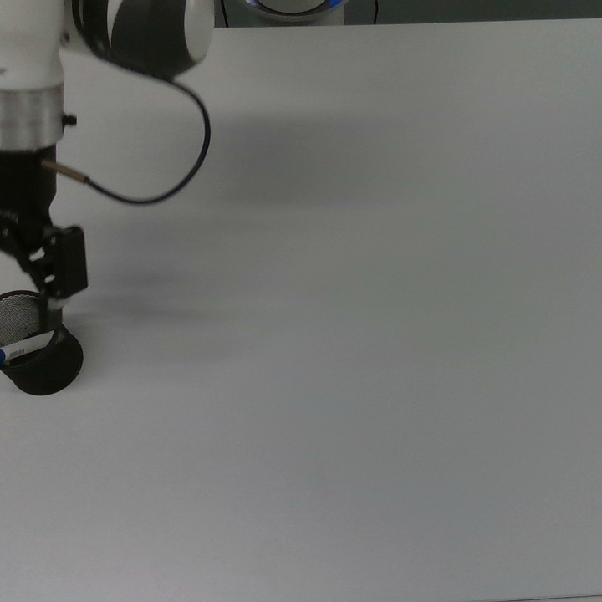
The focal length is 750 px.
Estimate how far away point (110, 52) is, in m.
0.61
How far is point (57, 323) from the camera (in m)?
0.67
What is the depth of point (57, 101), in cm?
59.2
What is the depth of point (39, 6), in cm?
54.1
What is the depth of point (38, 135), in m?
0.59
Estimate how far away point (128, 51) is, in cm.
60.6
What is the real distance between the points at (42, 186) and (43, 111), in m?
0.07
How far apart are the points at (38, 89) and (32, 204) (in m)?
0.10
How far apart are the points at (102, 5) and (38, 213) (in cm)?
17.7
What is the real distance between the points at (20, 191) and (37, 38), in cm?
12.4
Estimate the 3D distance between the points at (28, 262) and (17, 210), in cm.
4.9
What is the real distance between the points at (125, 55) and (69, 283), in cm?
19.9
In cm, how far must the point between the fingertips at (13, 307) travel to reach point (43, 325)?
5.0
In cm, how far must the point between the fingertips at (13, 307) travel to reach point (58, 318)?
5.5
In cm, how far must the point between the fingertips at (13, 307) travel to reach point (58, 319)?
5.5
